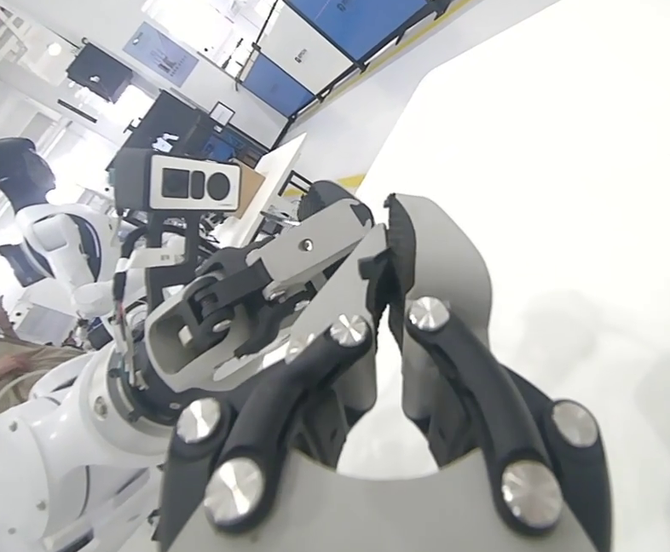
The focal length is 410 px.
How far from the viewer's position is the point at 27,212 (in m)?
1.52

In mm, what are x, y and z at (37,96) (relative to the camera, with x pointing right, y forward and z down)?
(-3880, 5523, -2443)

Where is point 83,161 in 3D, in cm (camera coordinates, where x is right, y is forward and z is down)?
(-335.4, 571.1, -163.6)

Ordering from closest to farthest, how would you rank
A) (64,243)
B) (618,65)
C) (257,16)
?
(618,65) → (64,243) → (257,16)

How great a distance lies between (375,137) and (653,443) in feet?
8.53

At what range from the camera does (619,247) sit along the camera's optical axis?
0.22 meters

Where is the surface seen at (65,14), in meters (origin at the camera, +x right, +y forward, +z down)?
(-3.034, 4.583, -3.030)

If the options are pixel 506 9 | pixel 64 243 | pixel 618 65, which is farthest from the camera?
pixel 506 9

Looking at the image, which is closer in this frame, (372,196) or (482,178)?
(482,178)

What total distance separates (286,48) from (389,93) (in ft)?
6.40

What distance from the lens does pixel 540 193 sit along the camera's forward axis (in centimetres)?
29.5

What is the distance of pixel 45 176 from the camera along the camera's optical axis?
1.62 meters

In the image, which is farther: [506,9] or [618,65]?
[506,9]

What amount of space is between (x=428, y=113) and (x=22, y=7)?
5940mm

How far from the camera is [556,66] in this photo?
340mm

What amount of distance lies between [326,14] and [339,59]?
0.49 metres

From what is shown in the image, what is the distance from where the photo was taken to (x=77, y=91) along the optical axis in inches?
212.29

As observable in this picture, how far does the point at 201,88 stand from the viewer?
503.9cm

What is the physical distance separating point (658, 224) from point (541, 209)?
9.1cm

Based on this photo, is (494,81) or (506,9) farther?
(506,9)

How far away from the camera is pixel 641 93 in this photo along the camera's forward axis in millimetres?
245

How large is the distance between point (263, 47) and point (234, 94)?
3.657 feet

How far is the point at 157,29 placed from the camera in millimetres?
4775
